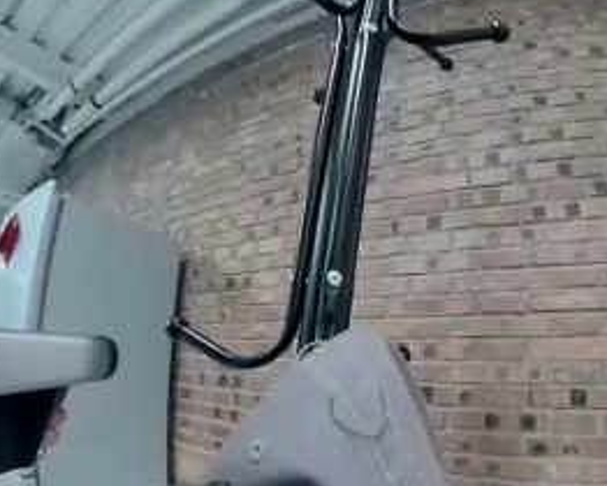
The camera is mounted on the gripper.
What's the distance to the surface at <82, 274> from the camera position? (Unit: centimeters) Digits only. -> 101.5
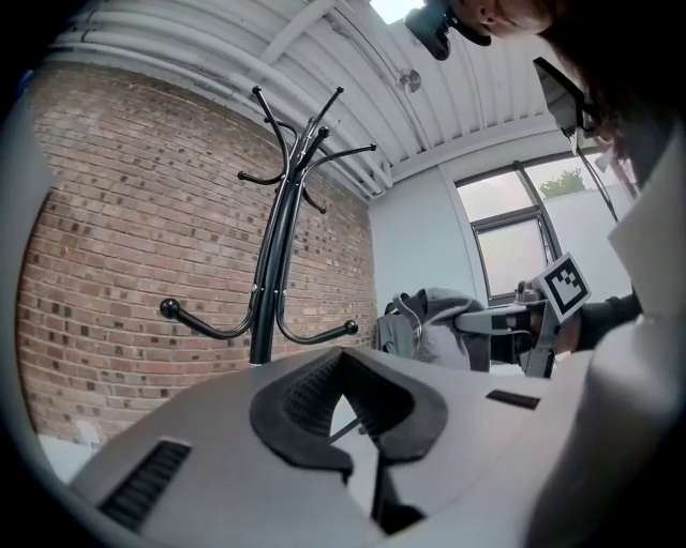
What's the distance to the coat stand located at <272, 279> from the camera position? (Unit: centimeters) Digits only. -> 23.7
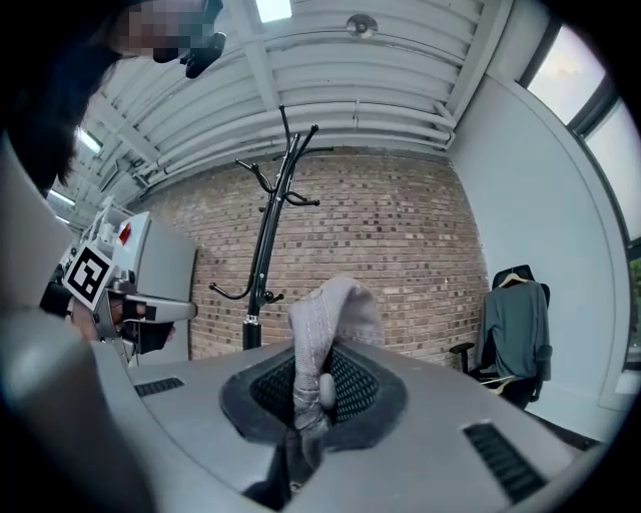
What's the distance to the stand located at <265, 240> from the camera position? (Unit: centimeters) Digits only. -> 41.3
